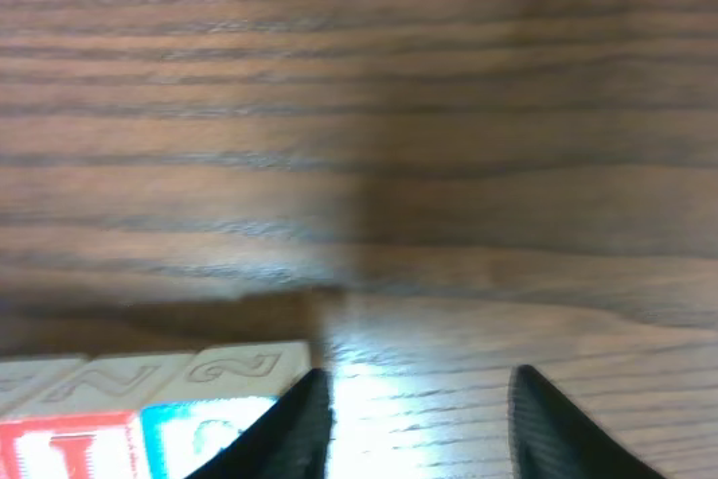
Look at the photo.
Say whether the pale block located at <20, 377> is left of the gripper. Answer: Yep.
